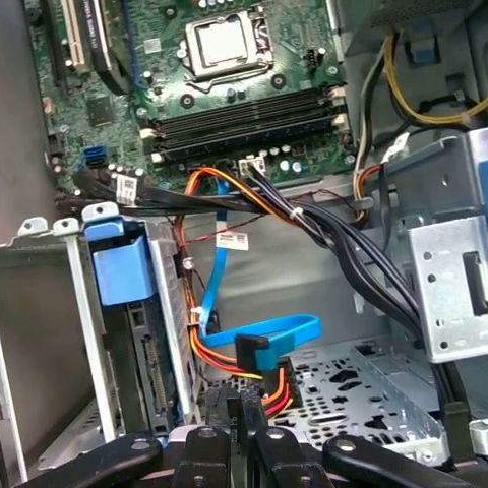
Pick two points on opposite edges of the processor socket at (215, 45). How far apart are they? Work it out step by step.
Actual size: about 7.1 cm
Endpoints: (181, 53), (269, 35)
Apparent size = sqrt((269 - 181)^2 + (53 - 35)^2) = 90 px
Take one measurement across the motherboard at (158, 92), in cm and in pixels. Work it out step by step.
Actual size: about 24.3 cm
Endpoints: (41, 96), (343, 88)
Apparent size = sqrt((343 - 41)^2 + (96 - 88)^2) = 302 px
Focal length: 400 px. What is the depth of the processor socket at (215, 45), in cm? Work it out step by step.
Distance = focal length * actual size / apparent size = 400 * 7.1 / 90 = 31.6 cm
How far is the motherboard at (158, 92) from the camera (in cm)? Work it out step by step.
Distance = focal length * actual size / apparent size = 400 * 24.3 / 302 = 32.2 cm
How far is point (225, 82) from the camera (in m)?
0.324
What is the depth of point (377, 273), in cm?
24.6
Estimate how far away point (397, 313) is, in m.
0.212
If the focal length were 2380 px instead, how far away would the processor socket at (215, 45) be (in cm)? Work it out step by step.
Distance = focal length * actual size / apparent size = 2380 * 7.1 / 90 = 187.8 cm
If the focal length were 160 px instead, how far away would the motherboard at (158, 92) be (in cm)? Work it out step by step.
Distance = focal length * actual size / apparent size = 160 * 24.3 / 302 = 12.9 cm
